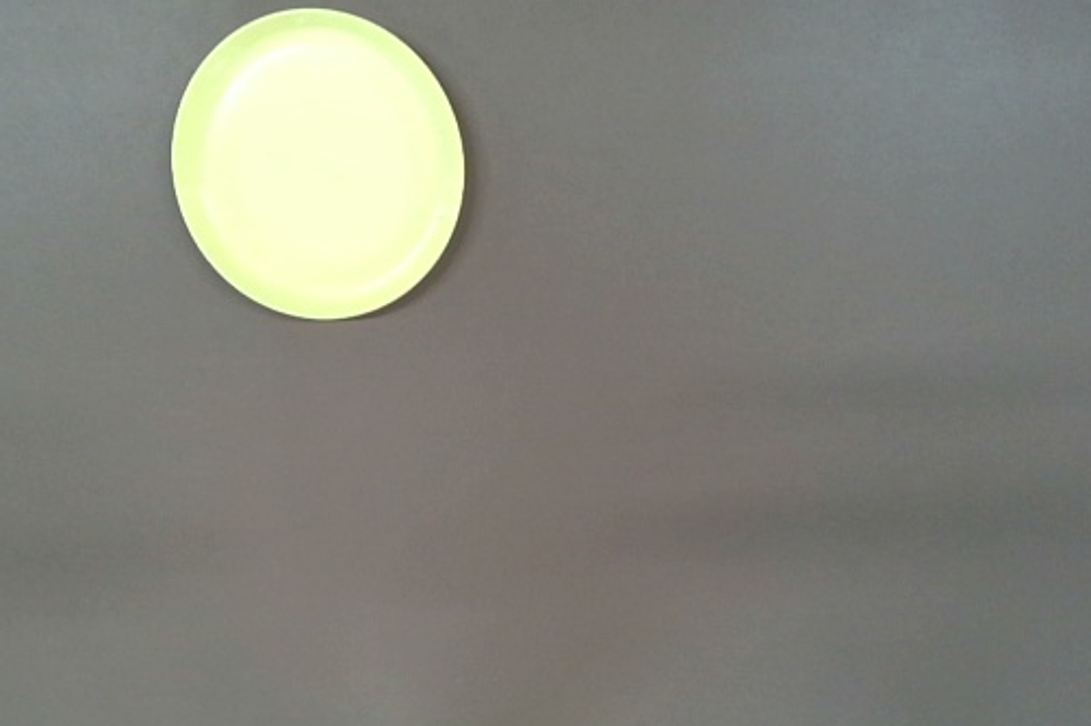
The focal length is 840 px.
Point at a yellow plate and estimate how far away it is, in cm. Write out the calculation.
Location: (315, 157)
Edge pixels: (209, 55), (427, 272)
Apparent span = √((427 − 209)² + (272 − 55)²) = 308 px
Actual span ≈ 18.5 cm
Distance = focal length × actual span / apparent span = 840 × 18.5 / 308 = 50.5 cm
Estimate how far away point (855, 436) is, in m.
0.586
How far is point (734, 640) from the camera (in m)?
0.643
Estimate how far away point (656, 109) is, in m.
0.521
